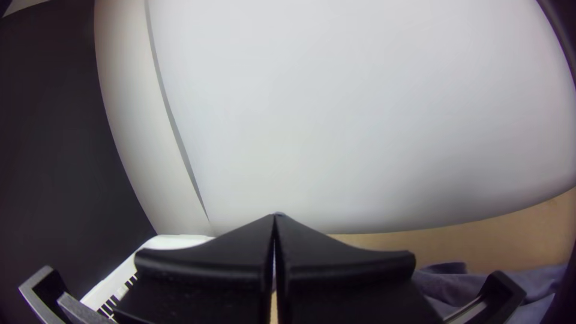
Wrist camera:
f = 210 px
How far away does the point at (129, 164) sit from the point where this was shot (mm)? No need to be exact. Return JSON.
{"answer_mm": 834}
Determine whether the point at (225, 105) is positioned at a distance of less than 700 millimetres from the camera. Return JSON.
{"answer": true}
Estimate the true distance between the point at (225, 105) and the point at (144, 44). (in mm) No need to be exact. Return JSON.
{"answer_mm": 420}
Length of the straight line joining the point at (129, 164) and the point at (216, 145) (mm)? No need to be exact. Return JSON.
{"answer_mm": 629}
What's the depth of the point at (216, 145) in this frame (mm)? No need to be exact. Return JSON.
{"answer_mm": 535}
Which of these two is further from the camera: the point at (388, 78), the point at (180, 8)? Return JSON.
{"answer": "point at (180, 8)"}
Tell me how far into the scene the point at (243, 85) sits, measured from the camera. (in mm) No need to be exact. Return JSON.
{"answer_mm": 433}
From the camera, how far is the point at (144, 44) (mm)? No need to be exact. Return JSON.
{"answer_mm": 511}
